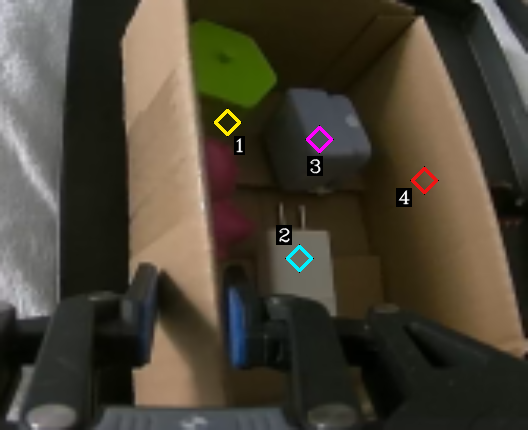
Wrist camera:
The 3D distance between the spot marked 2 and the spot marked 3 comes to 5.9 centimeters.
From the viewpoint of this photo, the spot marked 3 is 23.6 centimeters away.
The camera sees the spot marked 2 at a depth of 23.0 centimeters.
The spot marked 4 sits 25.1 centimeters from the camera.
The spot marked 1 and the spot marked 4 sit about 11.1 centimeters from each other.
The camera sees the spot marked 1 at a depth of 22.8 centimeters.
